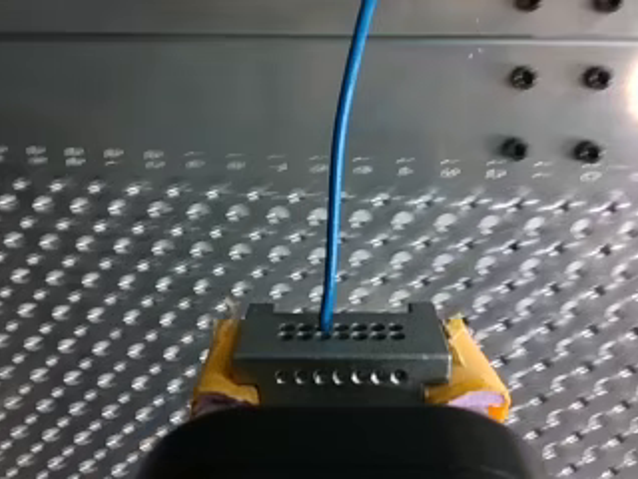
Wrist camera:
nearer the camera, point <308, 176> or the connector at <341, 350>	the connector at <341, 350>
how much farther point <112, 458> is than point <567, 172>	3.5 inches
point <140, 158> z distance from camera	11.5 inches
distance from the connector at <341, 350> to point <112, 458>	11.3 inches
point <174, 118> observed depth	11.1 inches
camera depth of point <389, 290>	11.5 inches
point <623, 178> depth estimate	10.2 inches
dist point <389, 290> to point <174, 118>	5.1 inches
